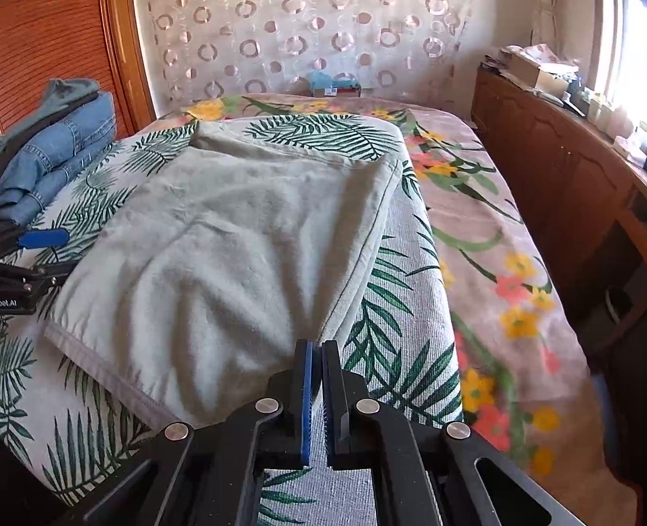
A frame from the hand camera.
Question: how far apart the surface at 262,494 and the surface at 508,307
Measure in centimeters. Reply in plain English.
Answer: Measured in 3D, the distance from the surface at 262,494 to the surface at 508,307 is 52 cm.

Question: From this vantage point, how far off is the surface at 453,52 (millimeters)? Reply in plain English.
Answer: The estimated depth of the surface at 453,52 from the camera is 1423 mm.

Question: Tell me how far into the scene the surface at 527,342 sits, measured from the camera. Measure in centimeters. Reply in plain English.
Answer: In this image, the depth of the surface at 527,342 is roughly 40 cm.

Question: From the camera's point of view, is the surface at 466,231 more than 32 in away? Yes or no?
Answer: No.

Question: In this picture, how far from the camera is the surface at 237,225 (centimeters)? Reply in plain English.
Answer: In camera coordinates, the surface at 237,225 has a depth of 20 cm.

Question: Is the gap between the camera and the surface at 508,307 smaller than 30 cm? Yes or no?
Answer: No.

